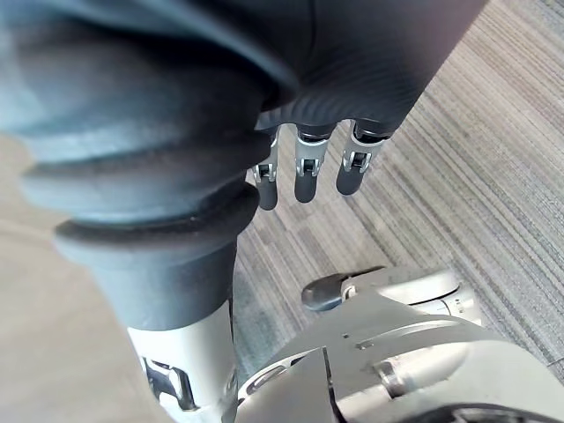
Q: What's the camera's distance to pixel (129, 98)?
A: 0.041 meters
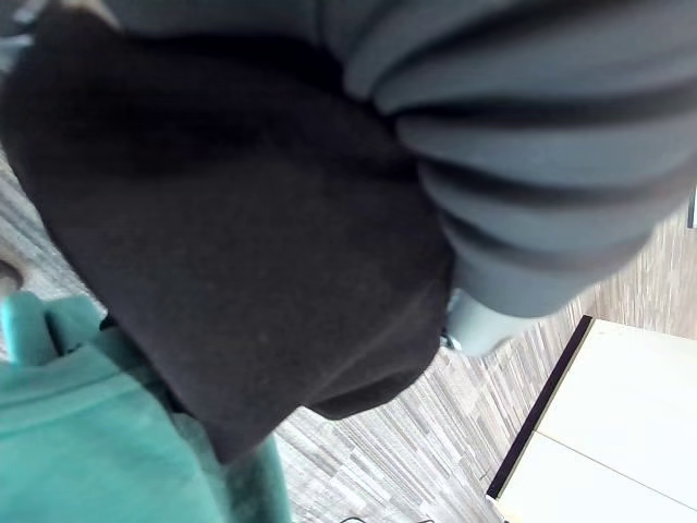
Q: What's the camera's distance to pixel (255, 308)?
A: 0.076 meters
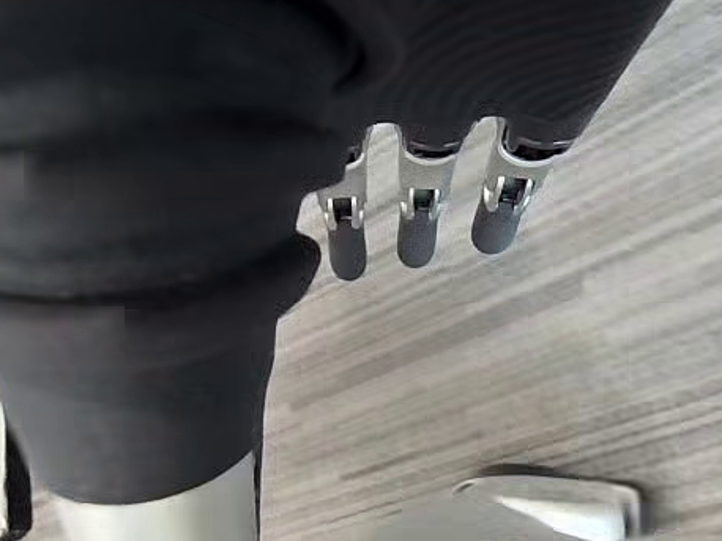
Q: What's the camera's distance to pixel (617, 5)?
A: 0.063 meters
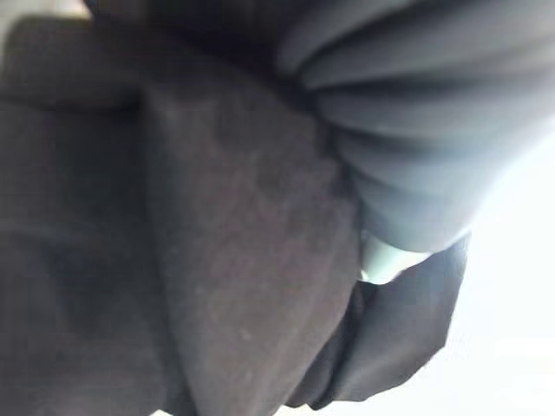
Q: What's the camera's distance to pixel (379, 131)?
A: 0.060 meters
